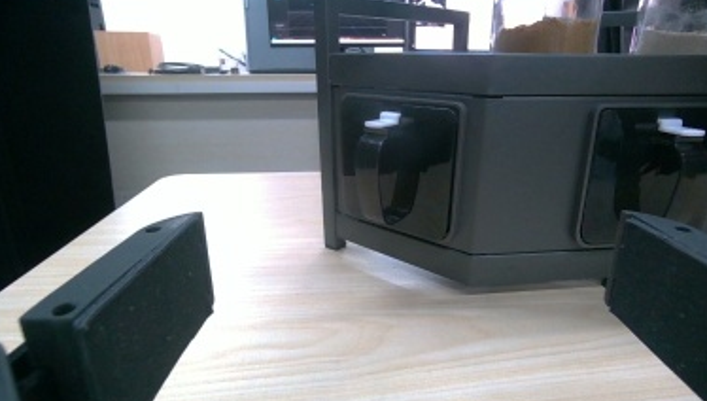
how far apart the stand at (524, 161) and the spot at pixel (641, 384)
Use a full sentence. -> The stand at (524, 161) and the spot at pixel (641, 384) sit about 4.3 inches from each other.
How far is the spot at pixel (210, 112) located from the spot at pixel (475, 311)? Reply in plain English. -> Straight-line distance, the spot at pixel (210, 112) to the spot at pixel (475, 311): 58.3 inches.
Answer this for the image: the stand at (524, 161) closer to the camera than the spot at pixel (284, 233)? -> yes
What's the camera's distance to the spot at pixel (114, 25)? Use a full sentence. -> From the viewpoint of this photo, the spot at pixel (114, 25) is 150.8 inches away.
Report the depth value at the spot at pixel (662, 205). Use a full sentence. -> The camera is separated from the spot at pixel (662, 205) by 8.0 inches.
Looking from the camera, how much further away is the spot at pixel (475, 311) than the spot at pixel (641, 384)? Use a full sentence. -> Relative to the spot at pixel (641, 384), the spot at pixel (475, 311) is further back by 2.3 inches.
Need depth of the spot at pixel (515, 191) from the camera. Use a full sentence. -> From the viewpoint of this photo, the spot at pixel (515, 191) is 8.3 inches away.
